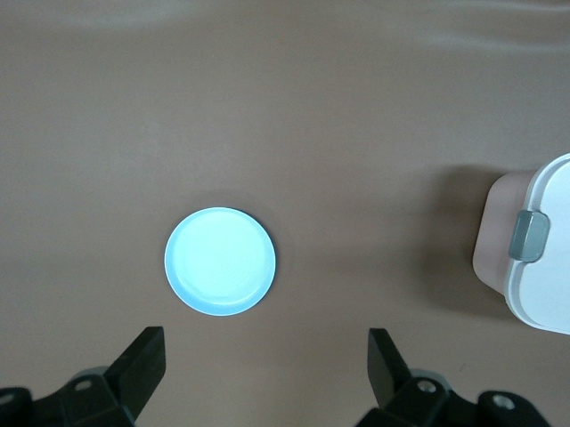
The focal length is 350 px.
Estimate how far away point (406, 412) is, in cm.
9.0
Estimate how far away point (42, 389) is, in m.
0.62
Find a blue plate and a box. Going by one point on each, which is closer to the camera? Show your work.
Blue plate: pixel (221, 261), depth ≈ 59.4 cm
Box: pixel (539, 257), depth ≈ 44.1 cm
Compare the depths: 44.1 < 59.4
Closer: box
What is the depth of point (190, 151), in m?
0.58
